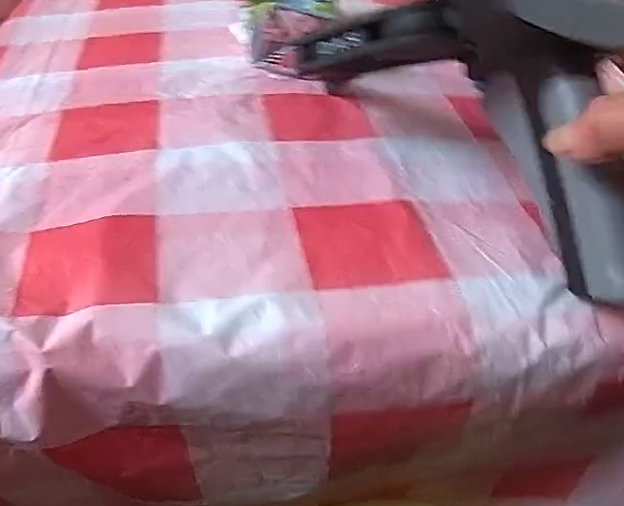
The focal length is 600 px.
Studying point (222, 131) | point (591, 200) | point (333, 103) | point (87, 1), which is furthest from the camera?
point (87, 1)

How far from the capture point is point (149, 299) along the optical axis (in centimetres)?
21.0

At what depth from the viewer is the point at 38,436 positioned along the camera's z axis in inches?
7.76

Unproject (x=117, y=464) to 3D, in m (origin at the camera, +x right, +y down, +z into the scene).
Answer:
(-0.079, 0.080, 0.218)

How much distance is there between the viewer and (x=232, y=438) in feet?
0.720

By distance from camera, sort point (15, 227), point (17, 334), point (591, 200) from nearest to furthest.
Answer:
1. point (17, 334)
2. point (591, 200)
3. point (15, 227)

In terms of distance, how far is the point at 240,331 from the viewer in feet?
0.669

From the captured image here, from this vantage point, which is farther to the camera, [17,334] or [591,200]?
[591,200]

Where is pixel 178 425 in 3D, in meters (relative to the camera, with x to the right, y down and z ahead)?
(-0.050, 0.061, 0.210)

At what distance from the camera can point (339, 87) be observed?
13.81 inches

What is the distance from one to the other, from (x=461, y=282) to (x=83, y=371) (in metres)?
0.146

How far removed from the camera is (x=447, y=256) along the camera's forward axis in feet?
0.804

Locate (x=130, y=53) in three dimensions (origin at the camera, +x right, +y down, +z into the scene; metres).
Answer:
(-0.119, -0.136, 0.369)

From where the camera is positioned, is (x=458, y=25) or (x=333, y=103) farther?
(x=333, y=103)

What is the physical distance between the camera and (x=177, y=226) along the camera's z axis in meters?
0.244

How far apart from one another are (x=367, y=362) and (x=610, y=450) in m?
0.199

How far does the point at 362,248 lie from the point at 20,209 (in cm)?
15.1

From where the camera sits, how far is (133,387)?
0.645 feet

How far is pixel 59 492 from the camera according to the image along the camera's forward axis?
0.236m

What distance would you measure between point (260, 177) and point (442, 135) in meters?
0.109

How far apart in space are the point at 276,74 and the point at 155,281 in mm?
188

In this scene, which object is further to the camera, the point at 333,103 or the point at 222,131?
the point at 333,103

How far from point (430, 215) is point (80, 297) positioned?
15.2 centimetres
